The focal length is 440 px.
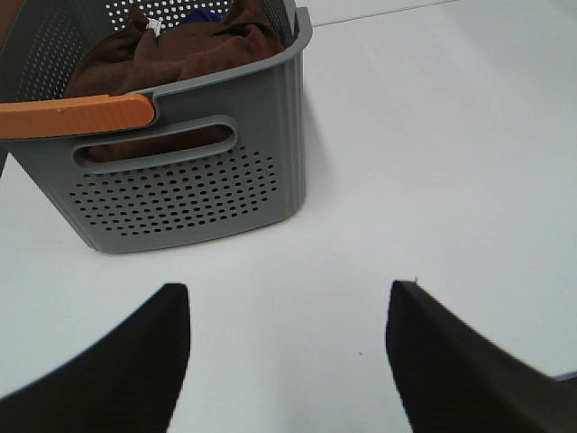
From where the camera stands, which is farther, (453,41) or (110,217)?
(453,41)

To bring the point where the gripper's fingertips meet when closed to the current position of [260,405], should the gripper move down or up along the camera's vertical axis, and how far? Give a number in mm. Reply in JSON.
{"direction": "down", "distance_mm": 130}

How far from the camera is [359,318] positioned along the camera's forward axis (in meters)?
0.386

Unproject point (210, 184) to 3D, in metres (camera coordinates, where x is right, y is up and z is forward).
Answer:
(-0.066, 0.011, 0.384)

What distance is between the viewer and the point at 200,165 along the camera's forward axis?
36.2cm

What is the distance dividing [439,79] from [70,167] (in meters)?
0.466

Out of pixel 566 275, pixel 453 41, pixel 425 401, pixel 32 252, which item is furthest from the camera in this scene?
pixel 453 41

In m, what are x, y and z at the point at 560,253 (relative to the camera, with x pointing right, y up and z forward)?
(0.250, -0.051, 0.412)

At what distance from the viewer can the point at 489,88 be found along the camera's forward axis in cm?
57.5

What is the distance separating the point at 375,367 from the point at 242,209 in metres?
0.179

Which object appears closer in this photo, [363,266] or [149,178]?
[149,178]

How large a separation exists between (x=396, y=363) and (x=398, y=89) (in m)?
0.525

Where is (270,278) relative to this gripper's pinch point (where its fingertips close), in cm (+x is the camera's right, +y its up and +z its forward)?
(-1.6, -4.5, 29.9)

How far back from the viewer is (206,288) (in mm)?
417

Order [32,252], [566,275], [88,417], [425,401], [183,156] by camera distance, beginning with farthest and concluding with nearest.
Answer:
[32,252], [566,275], [183,156], [425,401], [88,417]

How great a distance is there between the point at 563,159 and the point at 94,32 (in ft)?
1.950

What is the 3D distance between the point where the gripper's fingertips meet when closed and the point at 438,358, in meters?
0.044

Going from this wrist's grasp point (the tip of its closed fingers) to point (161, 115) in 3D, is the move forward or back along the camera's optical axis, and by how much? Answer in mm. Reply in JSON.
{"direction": "forward", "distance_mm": 193}

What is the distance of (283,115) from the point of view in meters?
0.352

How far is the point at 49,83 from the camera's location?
476 millimetres

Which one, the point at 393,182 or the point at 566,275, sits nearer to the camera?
the point at 566,275

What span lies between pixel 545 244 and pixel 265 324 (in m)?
0.270

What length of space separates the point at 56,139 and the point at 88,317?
17.6 centimetres

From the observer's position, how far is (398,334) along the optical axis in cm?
11.0

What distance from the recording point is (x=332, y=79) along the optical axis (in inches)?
24.24

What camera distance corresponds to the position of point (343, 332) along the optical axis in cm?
38.0

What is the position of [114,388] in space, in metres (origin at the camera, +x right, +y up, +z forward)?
(-0.027, -0.030, 0.071)
